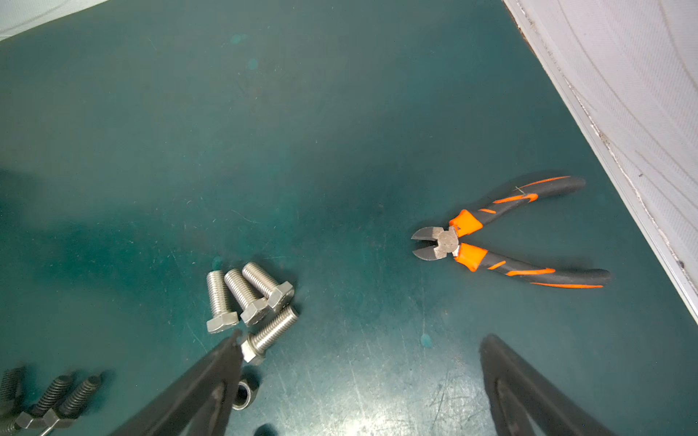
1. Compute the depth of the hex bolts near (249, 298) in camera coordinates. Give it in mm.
It's roughly 224 millimetres from the lens.
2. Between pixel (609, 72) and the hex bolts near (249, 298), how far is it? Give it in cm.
I'd say 42.8 centimetres.
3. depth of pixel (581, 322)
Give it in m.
0.211 metres or so.
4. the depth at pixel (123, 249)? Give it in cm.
26.2 centimetres or so.
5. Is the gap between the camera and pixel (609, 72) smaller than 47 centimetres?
yes
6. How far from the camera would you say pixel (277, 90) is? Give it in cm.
I'd say 28.8 centimetres.
